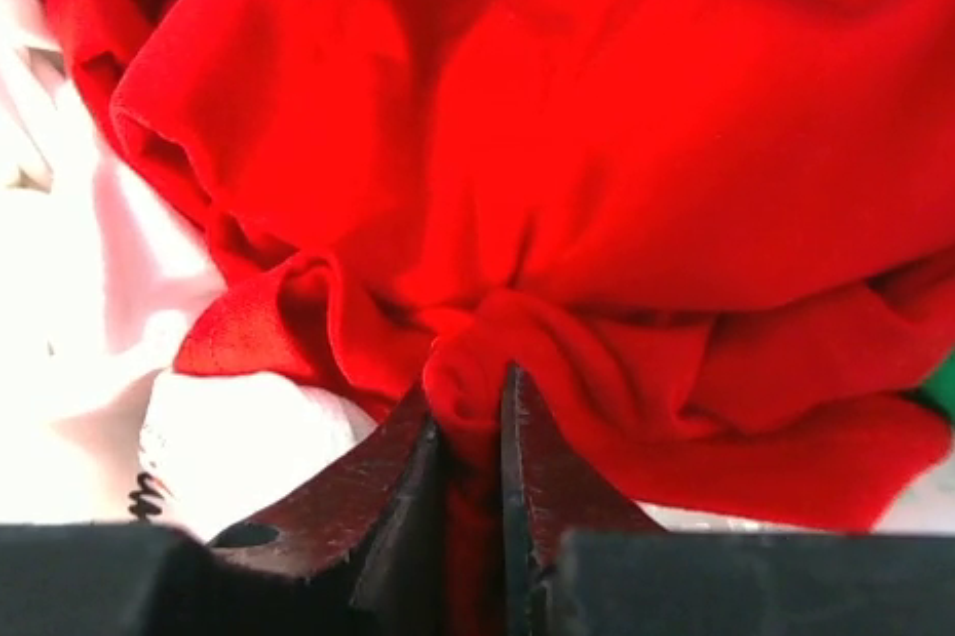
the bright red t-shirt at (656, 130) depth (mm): 130
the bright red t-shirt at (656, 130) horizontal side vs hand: right
